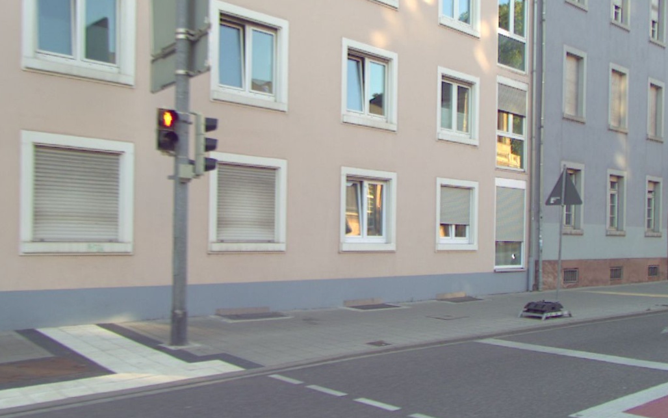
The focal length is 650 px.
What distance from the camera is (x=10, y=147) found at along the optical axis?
9.12m

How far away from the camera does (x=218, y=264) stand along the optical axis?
11475mm

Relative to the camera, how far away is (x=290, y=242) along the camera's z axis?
41.4 feet

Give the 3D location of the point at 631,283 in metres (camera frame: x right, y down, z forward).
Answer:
(9.59, 2.33, 21.25)

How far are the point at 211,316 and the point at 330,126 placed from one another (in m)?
4.64

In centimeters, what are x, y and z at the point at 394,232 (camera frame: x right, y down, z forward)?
(134, 52, 1467)

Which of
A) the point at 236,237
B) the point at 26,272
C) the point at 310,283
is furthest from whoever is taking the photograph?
the point at 310,283

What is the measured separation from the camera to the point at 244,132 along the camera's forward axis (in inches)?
469

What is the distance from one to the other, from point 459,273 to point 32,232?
10.4m

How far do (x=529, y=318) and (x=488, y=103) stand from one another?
6.82 meters

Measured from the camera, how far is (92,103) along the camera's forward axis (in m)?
9.97

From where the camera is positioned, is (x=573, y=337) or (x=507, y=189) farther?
(x=507, y=189)

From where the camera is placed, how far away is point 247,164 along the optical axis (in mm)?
12052

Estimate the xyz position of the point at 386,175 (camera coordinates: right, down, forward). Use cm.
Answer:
(117, -73, 1454)

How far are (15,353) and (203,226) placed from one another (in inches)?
166

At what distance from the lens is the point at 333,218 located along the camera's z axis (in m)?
13.4

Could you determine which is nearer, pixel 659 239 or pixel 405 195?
pixel 405 195

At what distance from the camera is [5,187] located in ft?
29.7

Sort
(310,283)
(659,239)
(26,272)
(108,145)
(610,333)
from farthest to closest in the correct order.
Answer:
1. (659,239)
2. (310,283)
3. (610,333)
4. (108,145)
5. (26,272)

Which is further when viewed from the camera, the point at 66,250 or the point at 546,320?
the point at 546,320

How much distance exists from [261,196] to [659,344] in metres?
7.04

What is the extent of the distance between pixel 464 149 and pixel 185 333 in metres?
10.0

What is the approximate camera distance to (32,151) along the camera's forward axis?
30.7 feet
